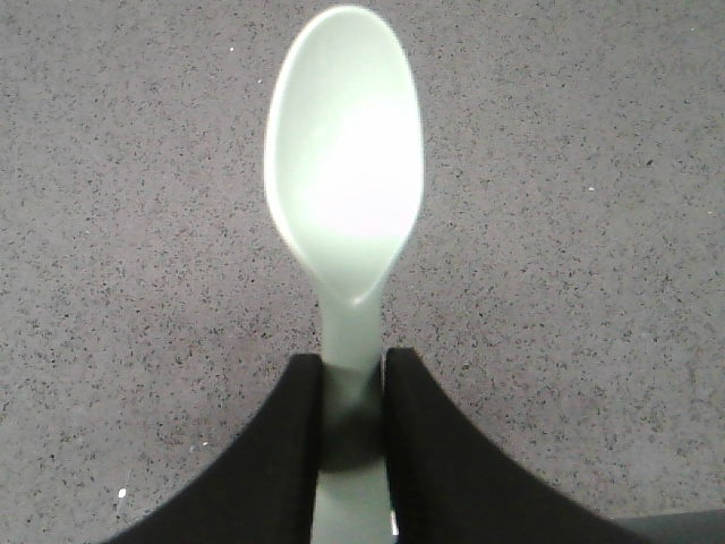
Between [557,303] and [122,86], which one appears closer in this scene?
[557,303]

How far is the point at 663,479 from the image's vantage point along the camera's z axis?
35.4 cm

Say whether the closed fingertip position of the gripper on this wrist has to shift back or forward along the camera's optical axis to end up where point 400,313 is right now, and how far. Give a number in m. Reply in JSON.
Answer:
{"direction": "forward", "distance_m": 0.264}

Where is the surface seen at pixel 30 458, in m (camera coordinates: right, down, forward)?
(-0.195, 0.128, 0.343)

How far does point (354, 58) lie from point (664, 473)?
35.9 centimetres

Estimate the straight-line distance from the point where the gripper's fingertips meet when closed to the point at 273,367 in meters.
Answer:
0.257

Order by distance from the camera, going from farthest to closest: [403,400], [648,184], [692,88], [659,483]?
[692,88] > [648,184] > [659,483] > [403,400]

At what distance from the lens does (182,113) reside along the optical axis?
1.420 ft

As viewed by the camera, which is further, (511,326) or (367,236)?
(511,326)

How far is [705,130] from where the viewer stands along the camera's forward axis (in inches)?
17.58

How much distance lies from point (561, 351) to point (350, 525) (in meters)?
0.302

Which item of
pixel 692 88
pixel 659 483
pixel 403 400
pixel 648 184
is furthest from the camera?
pixel 692 88

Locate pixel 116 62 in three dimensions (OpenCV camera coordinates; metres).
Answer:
(-0.186, -0.147, 0.447)

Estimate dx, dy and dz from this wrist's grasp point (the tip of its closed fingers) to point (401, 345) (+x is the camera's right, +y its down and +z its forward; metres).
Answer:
(0.034, 0.035, 0.256)

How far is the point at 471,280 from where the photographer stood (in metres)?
0.395

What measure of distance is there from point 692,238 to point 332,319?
0.392 metres

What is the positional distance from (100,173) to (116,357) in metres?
0.137

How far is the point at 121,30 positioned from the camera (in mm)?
458

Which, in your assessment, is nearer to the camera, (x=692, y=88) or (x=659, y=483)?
(x=659, y=483)

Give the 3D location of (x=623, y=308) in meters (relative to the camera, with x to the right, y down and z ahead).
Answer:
(0.189, 0.042, 0.392)

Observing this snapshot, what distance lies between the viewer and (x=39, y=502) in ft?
1.098

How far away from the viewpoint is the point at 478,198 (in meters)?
0.418

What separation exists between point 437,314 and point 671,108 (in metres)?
0.261

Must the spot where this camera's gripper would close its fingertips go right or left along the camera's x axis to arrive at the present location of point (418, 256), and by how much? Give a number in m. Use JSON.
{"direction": "right", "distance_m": 0.048}

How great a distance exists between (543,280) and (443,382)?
0.103m

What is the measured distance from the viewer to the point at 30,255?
388 millimetres

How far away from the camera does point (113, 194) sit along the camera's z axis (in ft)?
1.334
